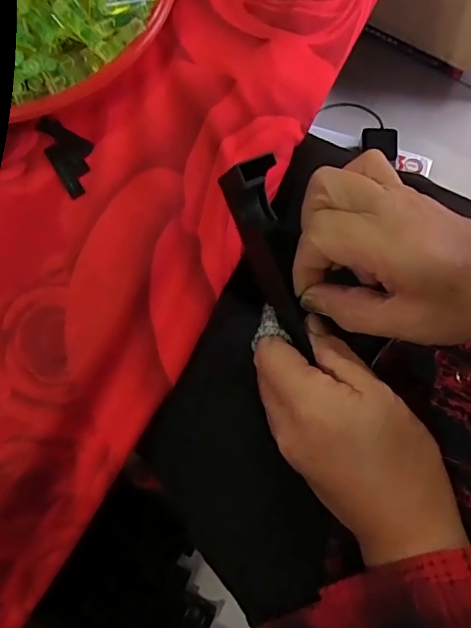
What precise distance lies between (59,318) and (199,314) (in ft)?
0.301

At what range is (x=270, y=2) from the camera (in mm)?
376

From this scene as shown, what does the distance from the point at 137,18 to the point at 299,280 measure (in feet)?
0.719

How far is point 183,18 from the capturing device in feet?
1.228

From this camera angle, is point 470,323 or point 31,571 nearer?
point 470,323

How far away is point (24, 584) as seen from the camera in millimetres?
323

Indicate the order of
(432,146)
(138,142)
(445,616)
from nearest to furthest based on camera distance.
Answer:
(445,616), (138,142), (432,146)

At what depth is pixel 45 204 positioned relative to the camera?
34.2 cm

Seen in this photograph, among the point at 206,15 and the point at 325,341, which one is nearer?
the point at 325,341

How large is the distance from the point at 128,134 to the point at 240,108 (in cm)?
8.3

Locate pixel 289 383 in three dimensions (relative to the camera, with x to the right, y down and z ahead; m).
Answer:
(0.028, 0.035, 0.252)

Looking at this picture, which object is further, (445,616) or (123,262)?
(123,262)

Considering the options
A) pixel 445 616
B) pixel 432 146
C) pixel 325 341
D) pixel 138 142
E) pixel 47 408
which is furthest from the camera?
pixel 432 146

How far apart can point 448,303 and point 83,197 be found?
0.246 meters

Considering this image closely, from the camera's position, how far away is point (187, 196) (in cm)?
34.2

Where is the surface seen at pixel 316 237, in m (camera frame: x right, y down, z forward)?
(0.040, -0.037, 0.243)

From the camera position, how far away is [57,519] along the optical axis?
327 millimetres

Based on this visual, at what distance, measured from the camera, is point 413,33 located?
2.757 feet

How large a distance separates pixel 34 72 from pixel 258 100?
0.154 metres

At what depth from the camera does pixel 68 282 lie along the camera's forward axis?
33.1cm

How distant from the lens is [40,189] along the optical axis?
34.5 cm

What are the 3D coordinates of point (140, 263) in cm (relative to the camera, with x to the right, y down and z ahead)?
(-6.5, -3.4, 33.9)

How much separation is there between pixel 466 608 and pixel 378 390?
0.100 meters
